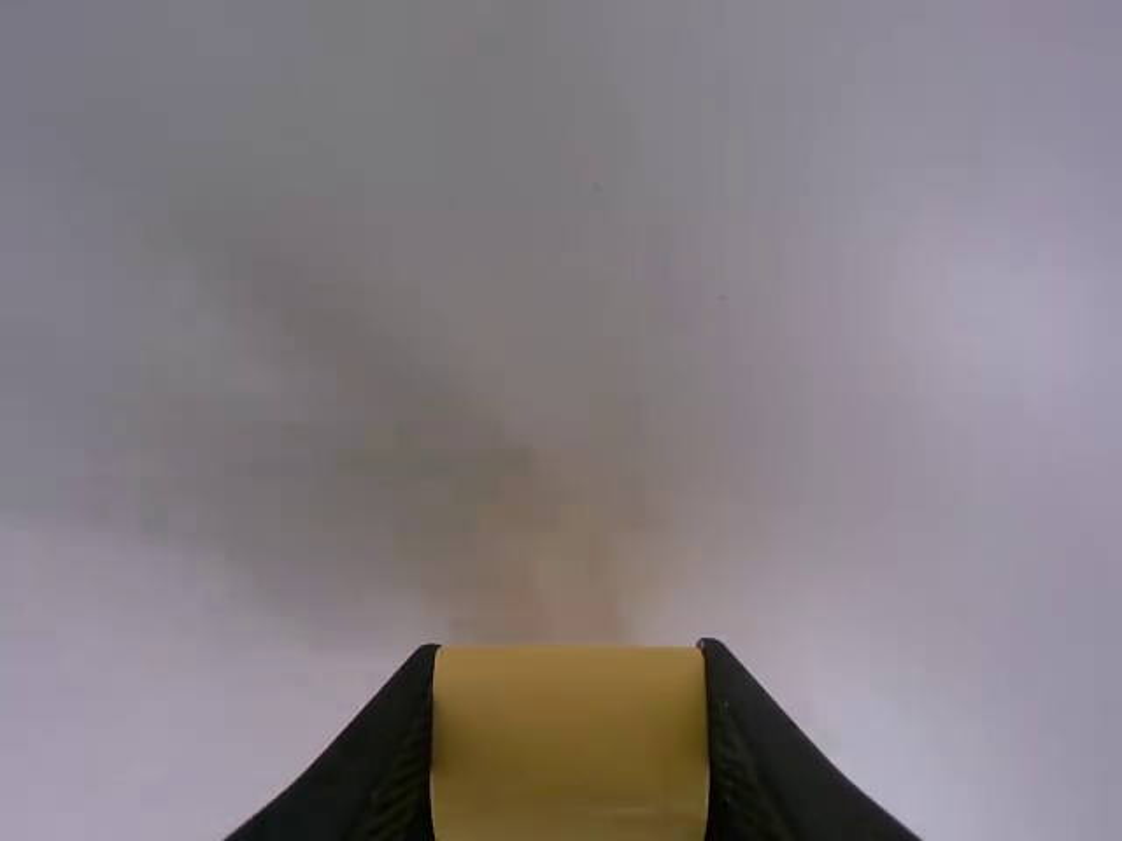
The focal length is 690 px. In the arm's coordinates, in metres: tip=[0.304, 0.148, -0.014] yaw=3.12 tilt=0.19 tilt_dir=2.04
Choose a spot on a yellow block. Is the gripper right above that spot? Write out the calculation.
Yellow block: pixel (570, 747)
Spot straight below the gripper: (568, 680)
Error right in the picture ≈ 0.000 m
Error up in the picture ≈ 0.006 m (as if seen from straight overhead; perspective puts the point's pixel below the landing spot)
Picture right, in the arm's axes = (cos(yaw), sin(yaw)) = (cos(3.12), sin(3.12)) = (-1.000, 0.022)
Picture up, in the arm's axes = (-sin(yaw), cos(yaw)) = (-0.022, -1.000)
Move = error right × picture right + error up × picture up = 0.000 × (-1.000, 0.022) + 0.006 × (-0.022, -1.000) = (0.000, -0.006) m
New position = tip + move = (0.304, 0.148) + (0.000, -0.006) = (0.304, 0.142) m
Distance to move = √(0.000² + (-0.006)²) = 0.006 m
Lined up (within 0.02 m)? 0.006 < 0.02, so yes
